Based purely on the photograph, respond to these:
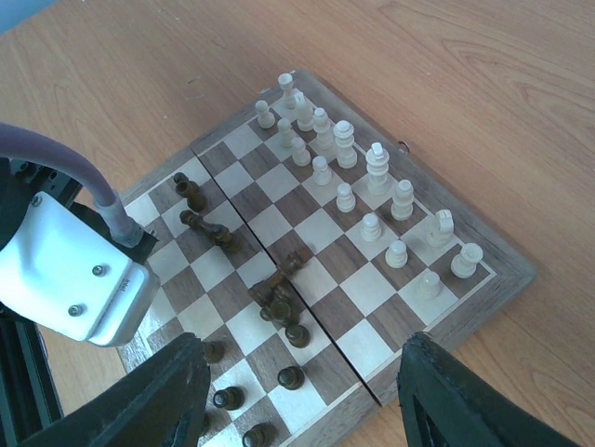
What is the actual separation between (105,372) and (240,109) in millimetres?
273

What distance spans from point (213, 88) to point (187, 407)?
1.336 ft

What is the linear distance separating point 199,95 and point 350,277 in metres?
0.290

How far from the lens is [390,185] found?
0.990 ft

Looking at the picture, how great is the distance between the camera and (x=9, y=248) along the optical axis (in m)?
0.167

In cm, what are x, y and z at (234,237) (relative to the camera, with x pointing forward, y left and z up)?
(30.4, 5.3, -1.2)

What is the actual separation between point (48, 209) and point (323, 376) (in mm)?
195

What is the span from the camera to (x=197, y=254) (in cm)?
31.1

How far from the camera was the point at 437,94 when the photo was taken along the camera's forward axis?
0.362 meters

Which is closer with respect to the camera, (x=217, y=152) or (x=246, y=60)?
(x=217, y=152)

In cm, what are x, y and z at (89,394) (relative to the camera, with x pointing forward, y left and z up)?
(30.5, 17.6, -14.5)

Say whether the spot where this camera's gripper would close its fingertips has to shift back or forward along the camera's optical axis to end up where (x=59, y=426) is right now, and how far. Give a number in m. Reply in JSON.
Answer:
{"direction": "back", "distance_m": 0.044}

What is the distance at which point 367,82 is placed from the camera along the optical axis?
0.386 m

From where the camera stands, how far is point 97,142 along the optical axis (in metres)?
0.429

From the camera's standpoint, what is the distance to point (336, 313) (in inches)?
10.54

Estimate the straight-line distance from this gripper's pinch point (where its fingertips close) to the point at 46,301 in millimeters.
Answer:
134

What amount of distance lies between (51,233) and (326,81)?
0.315m

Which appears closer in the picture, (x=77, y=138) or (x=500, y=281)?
(x=500, y=281)

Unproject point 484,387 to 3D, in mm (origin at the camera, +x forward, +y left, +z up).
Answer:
(62, -32, -28)

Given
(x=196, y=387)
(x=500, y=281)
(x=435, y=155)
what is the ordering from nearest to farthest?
(x=196, y=387) → (x=500, y=281) → (x=435, y=155)

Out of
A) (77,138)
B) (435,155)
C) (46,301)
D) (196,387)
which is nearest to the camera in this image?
(196,387)

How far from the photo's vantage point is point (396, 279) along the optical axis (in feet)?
0.884

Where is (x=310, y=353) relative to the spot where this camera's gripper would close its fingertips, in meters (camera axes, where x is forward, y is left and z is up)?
(0.164, -0.008, -0.059)

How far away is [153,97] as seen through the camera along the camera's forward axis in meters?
0.443

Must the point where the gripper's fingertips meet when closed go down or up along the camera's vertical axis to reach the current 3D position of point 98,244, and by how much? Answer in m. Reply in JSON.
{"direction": "up", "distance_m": 0.024}

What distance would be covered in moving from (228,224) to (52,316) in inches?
6.56

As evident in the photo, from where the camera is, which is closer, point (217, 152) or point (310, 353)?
point (310, 353)
